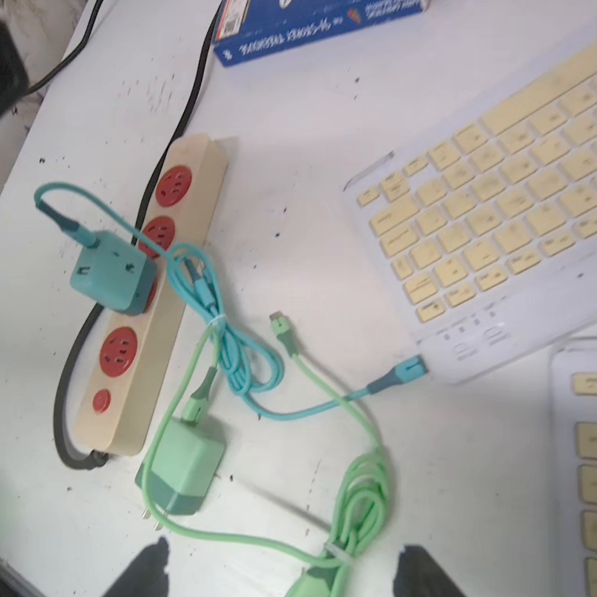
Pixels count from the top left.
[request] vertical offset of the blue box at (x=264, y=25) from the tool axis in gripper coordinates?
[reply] Move 17.0 cm up.
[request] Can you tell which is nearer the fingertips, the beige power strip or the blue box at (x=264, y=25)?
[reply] I'd say the beige power strip.
